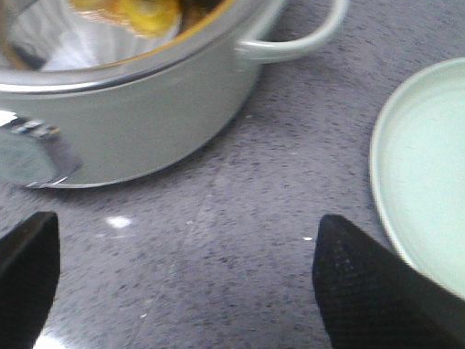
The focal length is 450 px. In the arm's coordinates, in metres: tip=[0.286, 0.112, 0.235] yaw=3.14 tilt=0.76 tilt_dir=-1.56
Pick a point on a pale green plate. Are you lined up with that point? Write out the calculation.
Pale green plate: at (428, 136)
Spot straight below the gripper: (188, 291)
Gap right in the image ≈ 0.172 m
Gap up in the image ≈ 0.108 m
Image right, in the arm's axes = (cos(yaw), sin(yaw)) = (cos(3.14), sin(3.14)) = (-1.000, 0.002)
Image up, in the arm's axes = (-sin(yaw), cos(yaw)) = (-0.002, -1.000)
Move = gap right × image right + gap up × image up = 0.172 × (-1.000, 0.002) + 0.108 × (-0.002, -1.000) = (-0.172, -0.108) m
Target = tip + move = (0.286, 0.112) + (-0.172, -0.108) = (0.114, 0.004) m
Length of the move = √((-0.172)² + (-0.108)²) = 0.203 m
Lined up (within 0.02 m)? 0.203 ≥ 0.02, so no
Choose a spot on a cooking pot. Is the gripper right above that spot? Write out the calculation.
Cooking pot: at (34, 121)
Spot straight below the gripper: (188, 291)
Gap right in the image ≈ -0.071 m
Gap up in the image ≈ 0.066 m
Image right, in the arm's axes = (cos(yaw), sin(yaw)) = (cos(3.14), sin(3.14)) = (-1.000, 0.002)
Image up, in the arm's axes = (-sin(yaw), cos(yaw)) = (-0.002, -1.000)
Move = gap right × image right + gap up × image up = -0.071 × (-1.000, 0.002) + 0.066 × (-0.002, -1.000) = (0.071, -0.066) m
Target = tip + move = (0.286, 0.112) + (0.071, -0.066) = (0.357, 0.046) m
Length of the move = √(0.071² + (-0.066)²) = 0.097 m
Lined up (within 0.02 m)? 0.097 ≥ 0.02, so no
